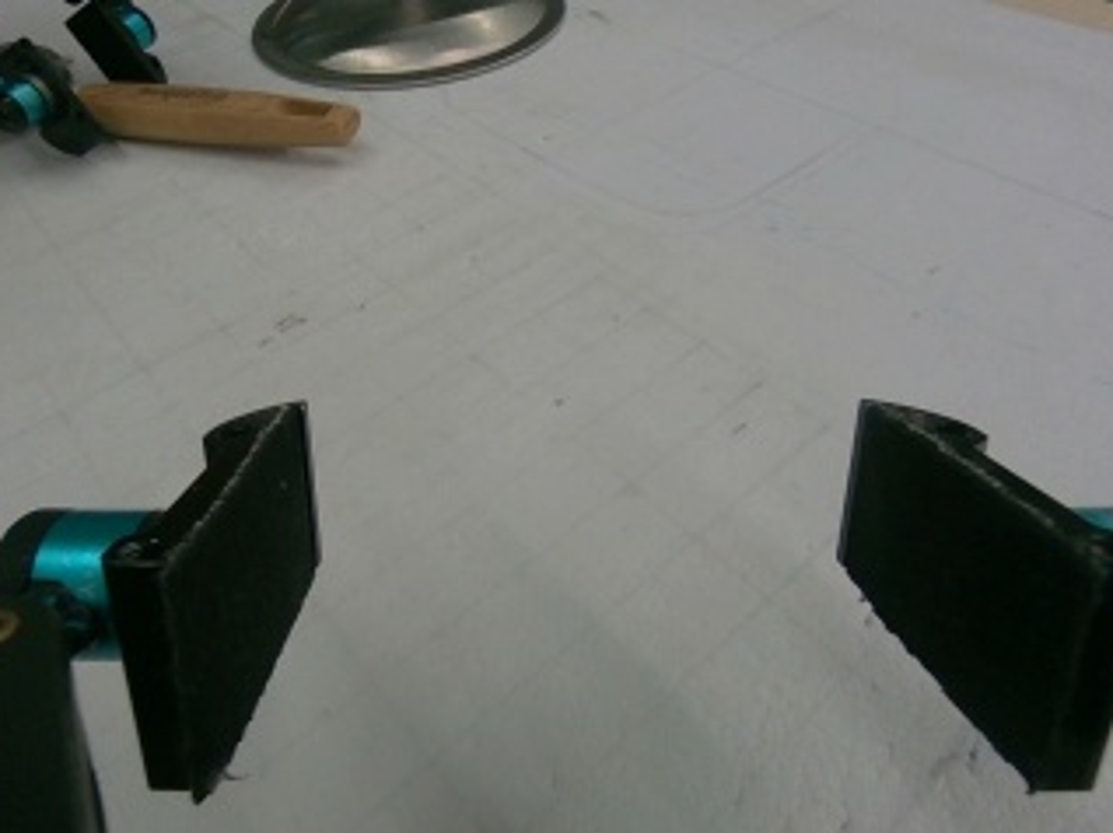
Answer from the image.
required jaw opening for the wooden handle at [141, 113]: 2.0 centimeters
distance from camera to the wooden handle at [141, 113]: 28.5 centimeters
